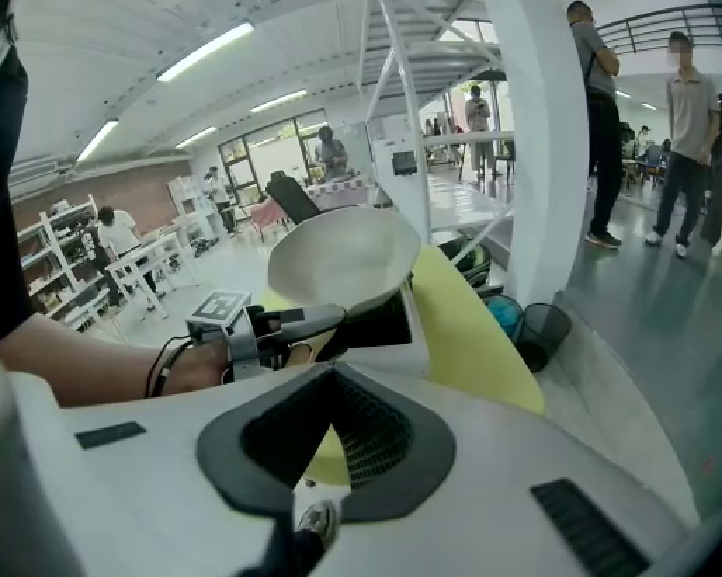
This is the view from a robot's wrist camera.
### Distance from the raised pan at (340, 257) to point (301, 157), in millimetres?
About 5049 millimetres

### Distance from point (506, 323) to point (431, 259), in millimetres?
About 580 millimetres

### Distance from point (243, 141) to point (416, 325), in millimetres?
About 5833 millimetres

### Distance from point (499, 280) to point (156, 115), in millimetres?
About 5246 millimetres

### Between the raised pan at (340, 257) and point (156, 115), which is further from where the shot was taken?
Point (156, 115)

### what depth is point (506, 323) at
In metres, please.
About 0.929 metres

